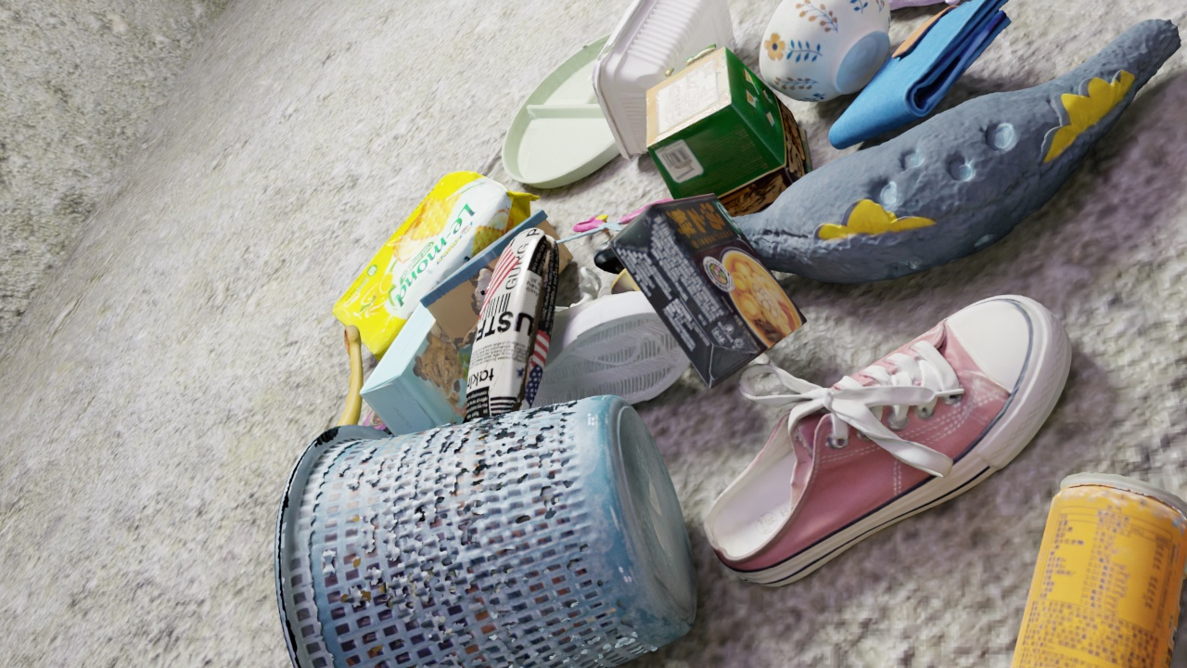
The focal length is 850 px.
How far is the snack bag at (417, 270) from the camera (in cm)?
92.1
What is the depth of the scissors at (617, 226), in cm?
77.8
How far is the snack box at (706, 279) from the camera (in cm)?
56.9
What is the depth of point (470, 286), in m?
0.746
